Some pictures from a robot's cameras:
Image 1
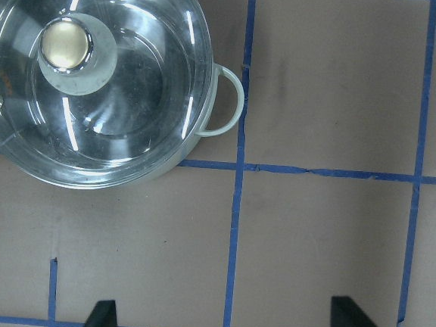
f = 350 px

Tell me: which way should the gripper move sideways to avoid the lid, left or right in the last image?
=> right
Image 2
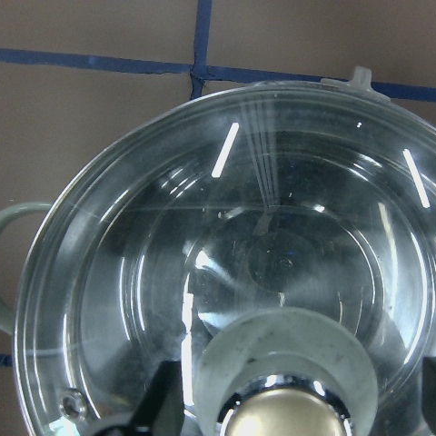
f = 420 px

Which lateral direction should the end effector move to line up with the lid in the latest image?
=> left
